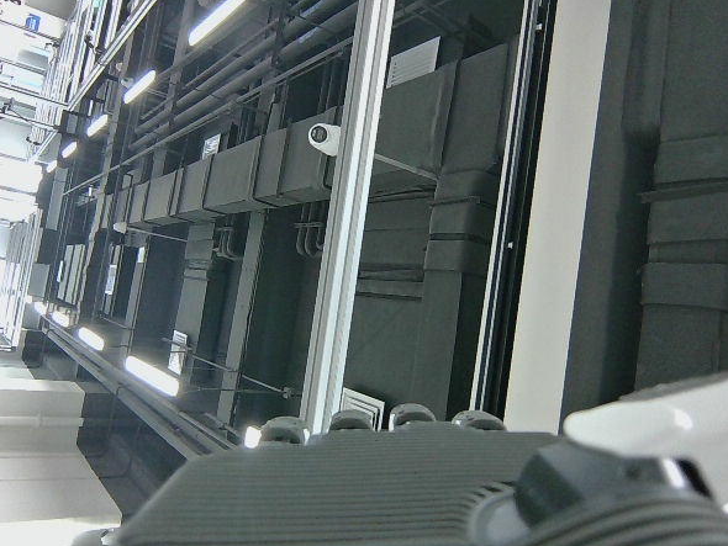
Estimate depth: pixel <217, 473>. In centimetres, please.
About 11.1 cm
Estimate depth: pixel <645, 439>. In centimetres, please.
About 9.0 cm
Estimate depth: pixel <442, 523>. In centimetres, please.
About 9.4 cm
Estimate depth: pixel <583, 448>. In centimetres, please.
About 9.2 cm
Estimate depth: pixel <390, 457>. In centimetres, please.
About 11.6 cm
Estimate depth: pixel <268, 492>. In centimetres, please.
About 10.5 cm
